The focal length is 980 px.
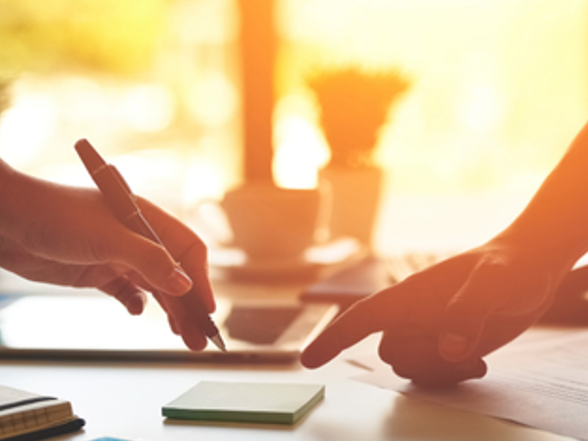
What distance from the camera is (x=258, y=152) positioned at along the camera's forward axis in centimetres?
382

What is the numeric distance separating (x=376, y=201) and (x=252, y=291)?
435 millimetres

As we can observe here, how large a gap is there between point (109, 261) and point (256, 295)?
1.48ft

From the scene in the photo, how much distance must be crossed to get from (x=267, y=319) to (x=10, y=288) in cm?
47

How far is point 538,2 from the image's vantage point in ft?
12.5

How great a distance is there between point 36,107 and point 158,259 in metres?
3.59

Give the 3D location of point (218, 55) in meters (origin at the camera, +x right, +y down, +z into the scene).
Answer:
(-0.30, -0.65, 3.89)

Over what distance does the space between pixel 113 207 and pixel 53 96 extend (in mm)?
3523

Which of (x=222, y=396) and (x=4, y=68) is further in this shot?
(x=4, y=68)

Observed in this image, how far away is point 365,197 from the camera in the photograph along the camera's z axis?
5.62 feet

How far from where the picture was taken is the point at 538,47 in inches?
151

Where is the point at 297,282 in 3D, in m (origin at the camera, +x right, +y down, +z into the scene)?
(0.00, 0.09, 1.45)

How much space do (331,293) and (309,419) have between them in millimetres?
510

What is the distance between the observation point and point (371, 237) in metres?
1.73

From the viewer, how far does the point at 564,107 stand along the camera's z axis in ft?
12.5

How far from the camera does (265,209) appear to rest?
4.85 ft

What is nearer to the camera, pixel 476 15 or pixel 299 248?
pixel 299 248

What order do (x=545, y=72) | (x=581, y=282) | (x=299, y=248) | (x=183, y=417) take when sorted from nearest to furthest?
(x=183, y=417) < (x=581, y=282) < (x=299, y=248) < (x=545, y=72)

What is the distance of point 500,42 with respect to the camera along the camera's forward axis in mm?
3937

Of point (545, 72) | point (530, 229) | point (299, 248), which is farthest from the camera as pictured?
point (545, 72)

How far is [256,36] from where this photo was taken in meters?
3.73

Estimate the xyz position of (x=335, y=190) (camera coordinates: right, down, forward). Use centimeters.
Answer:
(7, -5, 170)

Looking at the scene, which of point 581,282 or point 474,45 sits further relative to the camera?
point 474,45
